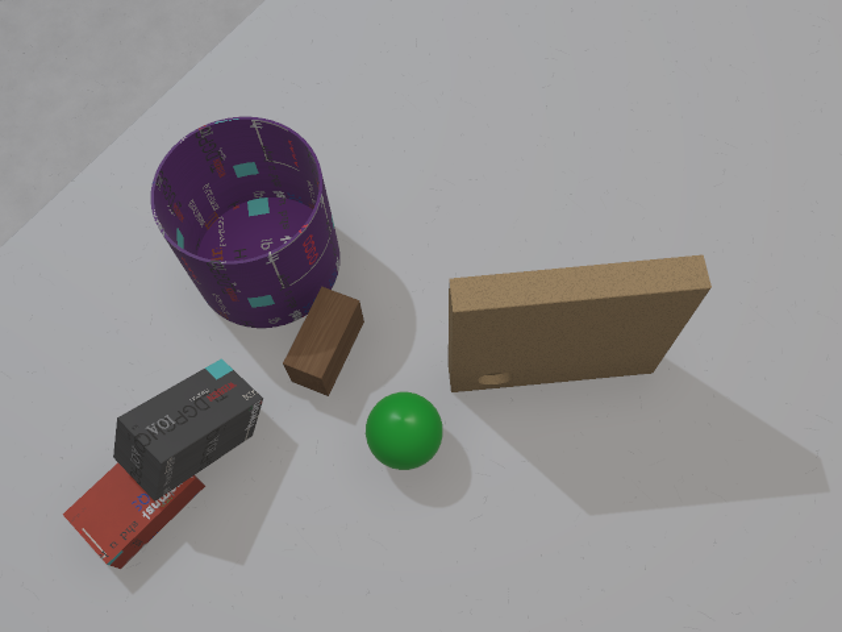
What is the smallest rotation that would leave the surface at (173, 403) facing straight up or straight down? About 29 degrees.
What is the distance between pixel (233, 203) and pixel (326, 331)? About 162 mm.
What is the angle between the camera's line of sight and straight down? About 24 degrees.
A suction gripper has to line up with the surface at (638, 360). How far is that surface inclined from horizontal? About 90 degrees.
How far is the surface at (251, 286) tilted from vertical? About 0 degrees.
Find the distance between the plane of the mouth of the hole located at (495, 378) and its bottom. About 8 mm.
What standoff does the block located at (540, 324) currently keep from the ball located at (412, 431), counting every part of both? About 24 mm.
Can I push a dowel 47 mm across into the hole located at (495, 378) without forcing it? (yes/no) No.
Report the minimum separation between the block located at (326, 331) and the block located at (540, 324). About 77 mm.
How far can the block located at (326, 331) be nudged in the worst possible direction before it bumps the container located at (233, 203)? About 8 mm.
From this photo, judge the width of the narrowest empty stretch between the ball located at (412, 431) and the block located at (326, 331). About 42 mm.
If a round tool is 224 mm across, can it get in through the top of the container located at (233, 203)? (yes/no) No.
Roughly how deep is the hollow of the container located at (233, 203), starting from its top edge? About 109 mm.
